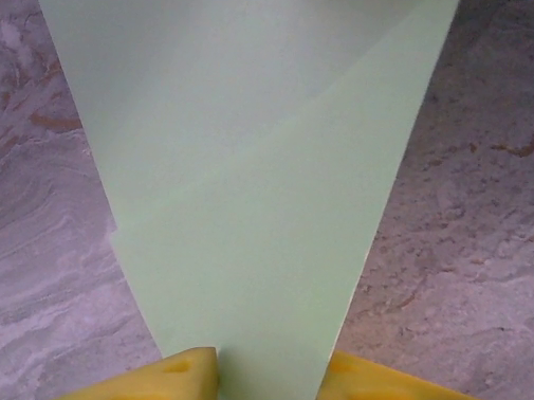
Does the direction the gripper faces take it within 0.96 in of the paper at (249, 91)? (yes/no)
no
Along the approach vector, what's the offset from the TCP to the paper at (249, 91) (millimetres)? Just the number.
42
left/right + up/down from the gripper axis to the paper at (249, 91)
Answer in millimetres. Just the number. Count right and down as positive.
(-2, -54)
